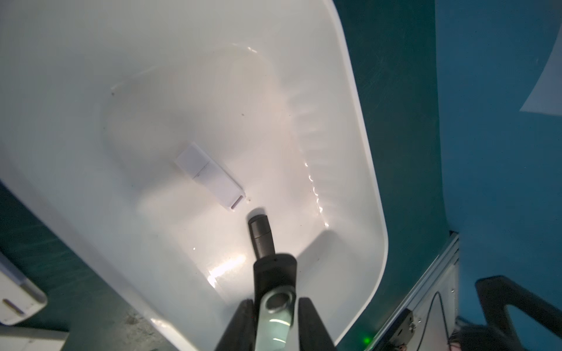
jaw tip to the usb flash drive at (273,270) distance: 0.8 inches
